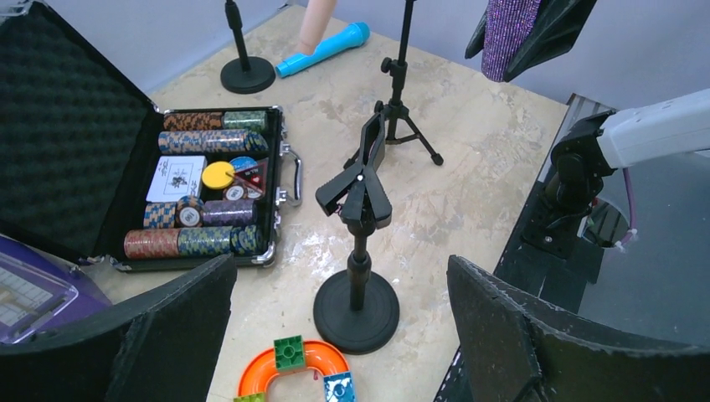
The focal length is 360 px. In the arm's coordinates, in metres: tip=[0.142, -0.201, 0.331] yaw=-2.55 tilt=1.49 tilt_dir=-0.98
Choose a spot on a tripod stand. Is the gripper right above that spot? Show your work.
Tripod stand: at (395, 112)
Going straight down, the gripper lands at: (345, 397)
Gap right in the picture ~ 0.069 m
Gap up in the picture ~ 0.382 m
Picture right, in the arm's axes = (cos(yaw), sin(yaw)) = (cos(-2.55), sin(-2.55)) = (-0.830, -0.558)
Picture up, in the arm's axes = (-sin(yaw), cos(yaw)) = (0.558, -0.830)
Move = gap right * picture right + gap up * picture up = 0.069 * (-0.830, -0.558) + 0.382 * (0.558, -0.830) = (0.156, -0.356) m
New position = tip + move = (0.142, -0.201) + (0.156, -0.356) = (0.298, -0.557) m
Length of the move = sqrt(0.156**2 + (-0.356)**2) = 0.389 m
Lined up (within 0.02 m)? 0.389 >= 0.02, so no
